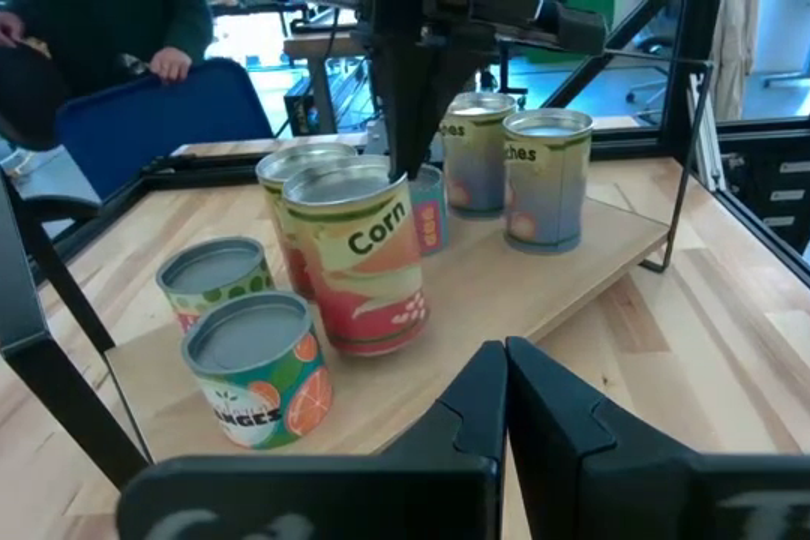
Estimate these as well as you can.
Query: What's the depth to the green-topped can seen at (212, 278), in inches? Format: JSON
Result: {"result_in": 11.8}
Query: which one closer to camera, the orange-label can seen at (257, 368) or the corn can seen at (365, 263)? Format: JSON
Result: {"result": "orange-label can"}
Query: how long the corn can seen at (365, 263) is, in inches? Format: JSON
Result: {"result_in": 4.7}
Query: Does the width of the corn can seen at (365, 263) exceed 4 inches? Format: JSON
Result: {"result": false}
Query: What size is the orange-label can seen at (257, 368) along its longest edge, in inches? Format: JSON
Result: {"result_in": 3.4}
